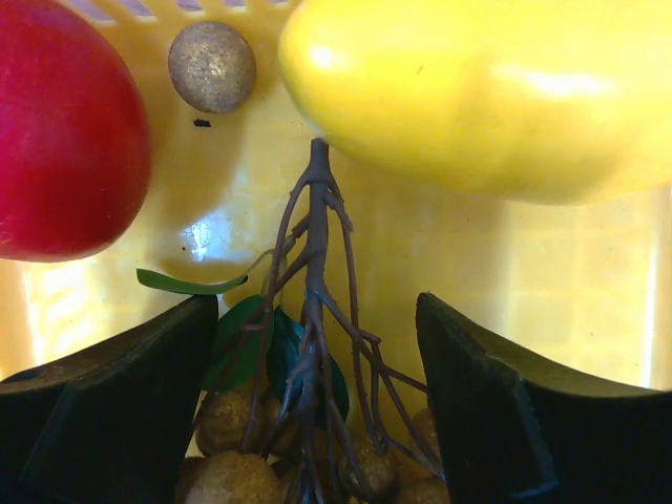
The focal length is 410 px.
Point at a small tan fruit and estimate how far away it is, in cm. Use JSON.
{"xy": [211, 58], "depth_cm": 11.8}
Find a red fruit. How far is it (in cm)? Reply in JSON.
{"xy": [76, 156], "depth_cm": 9.9}
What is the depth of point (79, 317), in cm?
16.1
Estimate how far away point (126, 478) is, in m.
0.084
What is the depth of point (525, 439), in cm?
6.6
